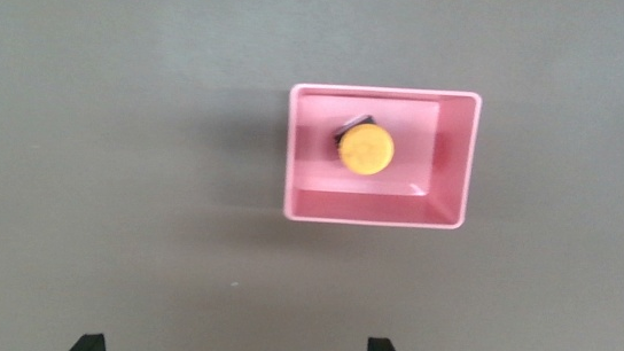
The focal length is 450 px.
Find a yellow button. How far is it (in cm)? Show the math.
Location: (366, 151)
Opposite edges: (338, 149), (394, 149)
Span in the image = 394 - 338 = 56 px
Actual span: about 4.1 cm
Depth = focal length * actual span / span in the image = 450 * 4.1 / 56 = 32.9 cm
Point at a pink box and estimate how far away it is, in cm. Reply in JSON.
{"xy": [451, 157], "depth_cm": 38.0}
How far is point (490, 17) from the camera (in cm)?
39.1
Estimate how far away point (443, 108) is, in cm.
39.6
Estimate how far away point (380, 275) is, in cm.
44.9
